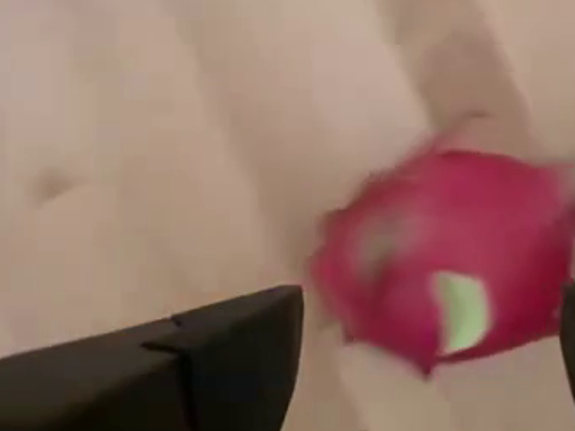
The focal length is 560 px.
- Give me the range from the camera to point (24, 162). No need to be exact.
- about 276 mm
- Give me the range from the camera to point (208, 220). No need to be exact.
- about 273 mm
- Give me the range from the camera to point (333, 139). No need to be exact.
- about 268 mm
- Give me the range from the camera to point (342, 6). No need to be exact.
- about 266 mm
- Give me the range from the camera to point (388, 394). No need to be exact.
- about 271 mm
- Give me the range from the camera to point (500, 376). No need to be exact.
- about 268 mm
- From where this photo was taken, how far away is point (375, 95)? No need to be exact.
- about 267 mm
